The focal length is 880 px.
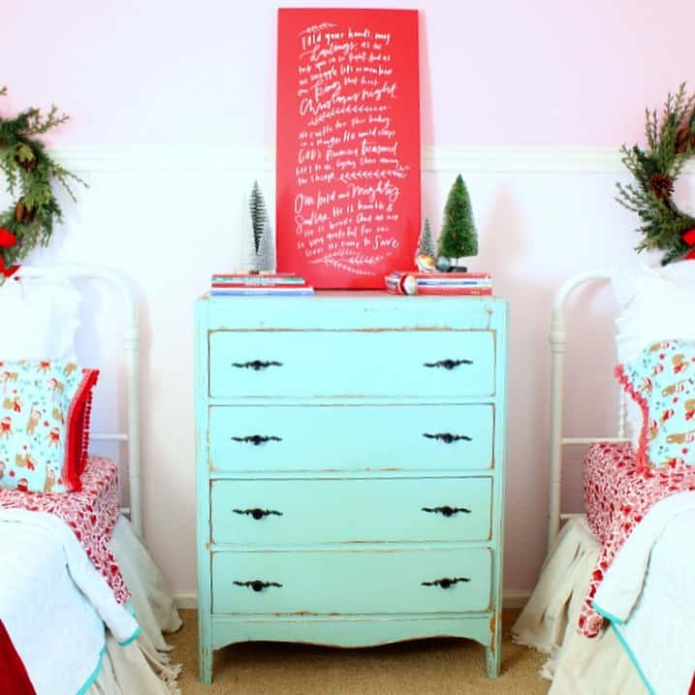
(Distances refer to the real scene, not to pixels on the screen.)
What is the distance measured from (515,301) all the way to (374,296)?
22.4 inches

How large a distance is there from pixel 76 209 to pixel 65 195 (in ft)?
0.17

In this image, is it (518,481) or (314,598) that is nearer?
(314,598)

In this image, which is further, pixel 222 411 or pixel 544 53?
pixel 544 53

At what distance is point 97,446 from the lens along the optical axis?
265cm

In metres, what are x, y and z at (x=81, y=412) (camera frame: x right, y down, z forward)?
(-0.66, 0.16, 2.19)

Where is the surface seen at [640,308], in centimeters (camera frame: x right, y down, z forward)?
(80, -11, 240)

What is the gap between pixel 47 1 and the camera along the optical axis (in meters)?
2.51

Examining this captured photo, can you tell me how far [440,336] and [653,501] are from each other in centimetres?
62

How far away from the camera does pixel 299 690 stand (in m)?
2.22

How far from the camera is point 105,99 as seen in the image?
2541 millimetres

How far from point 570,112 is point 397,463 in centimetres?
119

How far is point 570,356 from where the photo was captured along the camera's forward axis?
2693mm

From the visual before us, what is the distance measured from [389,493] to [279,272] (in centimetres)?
70

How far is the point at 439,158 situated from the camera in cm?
259

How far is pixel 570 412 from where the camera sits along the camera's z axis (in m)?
2.71

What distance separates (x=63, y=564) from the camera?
1850 mm

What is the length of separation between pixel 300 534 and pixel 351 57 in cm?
136

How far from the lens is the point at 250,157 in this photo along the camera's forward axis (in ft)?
8.40

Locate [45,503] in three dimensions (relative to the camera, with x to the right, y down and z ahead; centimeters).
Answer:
(-70, 36, 202)

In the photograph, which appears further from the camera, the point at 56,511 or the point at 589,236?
the point at 589,236
